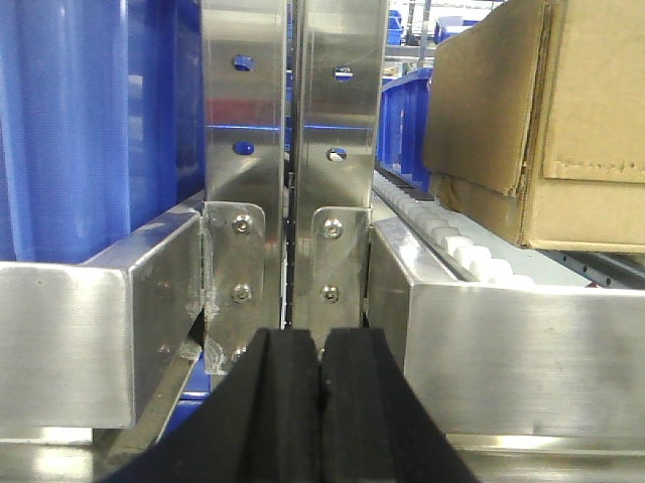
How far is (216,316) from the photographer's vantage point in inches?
12.58

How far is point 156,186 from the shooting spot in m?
0.313

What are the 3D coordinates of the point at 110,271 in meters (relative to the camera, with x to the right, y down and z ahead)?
(-0.075, 0.019, 0.187)

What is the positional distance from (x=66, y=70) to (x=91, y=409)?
134 mm

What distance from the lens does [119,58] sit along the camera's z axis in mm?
232

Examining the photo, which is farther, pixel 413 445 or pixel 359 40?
pixel 359 40

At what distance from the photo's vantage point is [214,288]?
12.30 inches

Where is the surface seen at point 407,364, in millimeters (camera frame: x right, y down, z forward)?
(40, 60, 208)

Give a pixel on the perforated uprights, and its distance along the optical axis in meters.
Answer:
(316, 116), 0.274 meters

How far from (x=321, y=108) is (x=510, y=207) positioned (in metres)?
0.187

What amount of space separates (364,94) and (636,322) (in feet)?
0.547

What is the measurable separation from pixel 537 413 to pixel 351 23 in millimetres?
213

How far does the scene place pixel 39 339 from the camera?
19.2cm

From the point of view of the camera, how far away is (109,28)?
22.4cm

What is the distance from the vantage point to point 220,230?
11.54 inches

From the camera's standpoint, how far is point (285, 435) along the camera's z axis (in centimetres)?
7.4

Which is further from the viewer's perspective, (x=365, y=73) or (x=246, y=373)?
(x=365, y=73)

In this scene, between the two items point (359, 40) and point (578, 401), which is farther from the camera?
point (359, 40)
